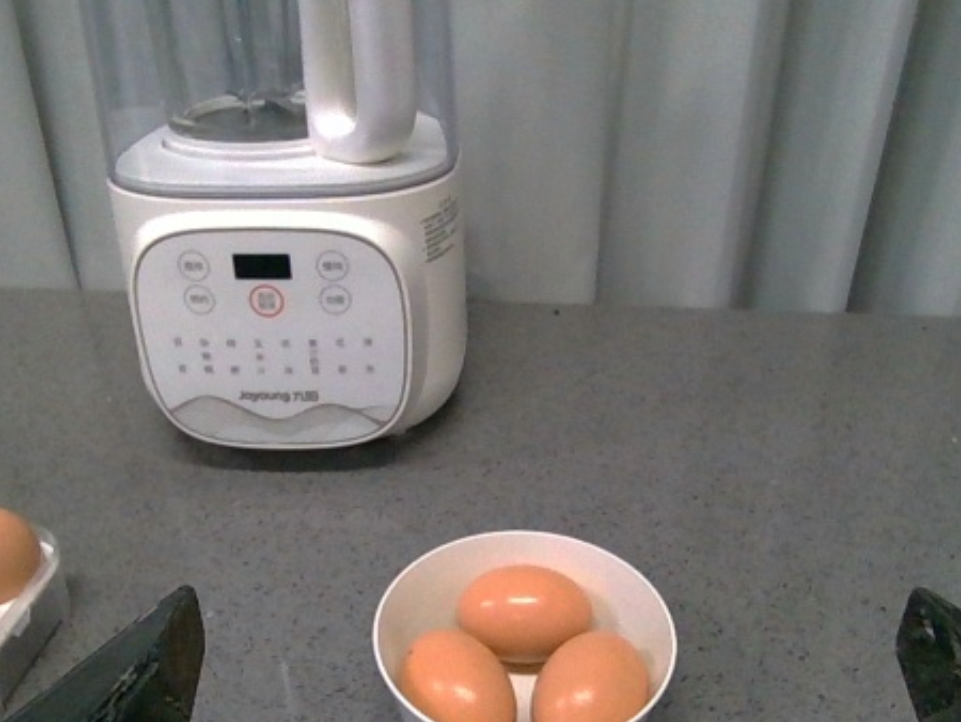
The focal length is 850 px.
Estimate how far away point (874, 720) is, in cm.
35.2
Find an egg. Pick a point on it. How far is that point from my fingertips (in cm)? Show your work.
Where the fingertips would meet: pixel (532, 611), depth ≈ 10.0 cm
Egg: pixel (451, 676), depth ≈ 32.1 cm
Forward = object depth - fingertip depth = 32.1 - 10.0 = 22.1 cm
Right of the fingertips ≈ -1.3 cm
Down from the fingertips ≈ 7.4 cm
Distance = √(forward² + right² + down²) = √(22.1² + (-1.3)² + 7.4²) = 23.3 cm
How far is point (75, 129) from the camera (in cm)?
69.0
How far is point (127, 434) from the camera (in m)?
0.554
